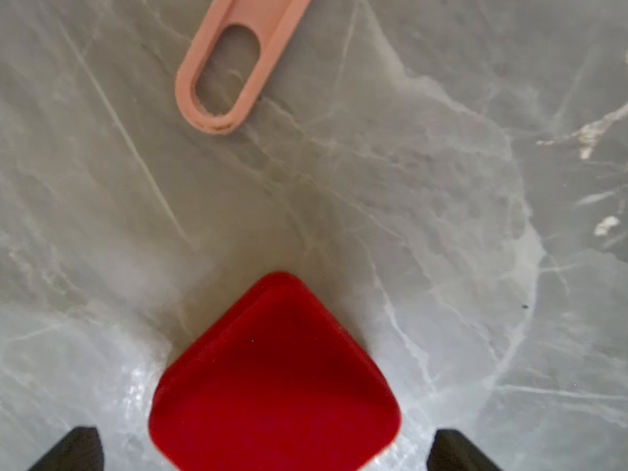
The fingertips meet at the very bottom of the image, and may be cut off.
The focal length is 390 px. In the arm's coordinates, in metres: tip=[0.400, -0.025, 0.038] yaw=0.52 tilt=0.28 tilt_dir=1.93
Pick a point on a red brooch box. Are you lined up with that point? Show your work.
Red brooch box: at (274, 411)
Where the gripper would land: (257, 416)
Offset right in the image ≈ 0.004 m
Offset up in the image ≈ 0.001 m
Image right, in the arm's axes = (cos(yaw), sin(yaw)) = (cos(0.52), sin(0.52)) = (0.868, 0.497)
Image up, in the arm's axes = (-sin(yaw), cos(yaw)) = (-0.497, 0.868)
Move = offset right × image right + offset up × image up = 0.004 × (0.868, 0.497) + 0.001 × (-0.497, 0.868) = (0.003, 0.003) m
Target = tip + move = (0.400, -0.025) + (0.003, 0.003) = (0.403, -0.022) m
Length of the move = √(0.003² + 0.003²) = 0.004 m
Lined up (within 0.02 m)? 0.004 < 0.02, so yes
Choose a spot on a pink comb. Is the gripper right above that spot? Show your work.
Pink comb: at (260, 15)
Where the gripper would land: (257, 416)
Offset right in the image ≈ 0.002 m
Offset up in the image ≈ 0.102 m
Image right, in the arm's axes = (cos(yaw), sin(yaw)) = (cos(0.52), sin(0.52)) = (0.868, 0.497)
Image up, in the arm's axes = (-sin(yaw), cos(yaw)) = (-0.497, 0.868)
Move = offset right × image right + offset up × image up = 0.002 × (0.868, 0.497) + 0.102 × (-0.497, 0.868) = (-0.049, 0.090) m
Target = tip + move = (0.400, -0.025) + (-0.049, 0.090) = (0.351, 0.065) m
Length of the move = √((-0.049)² + 0.090²) = 0.102 m
Lined up (within 0.02 m)? 0.102 ≥ 0.02, so no
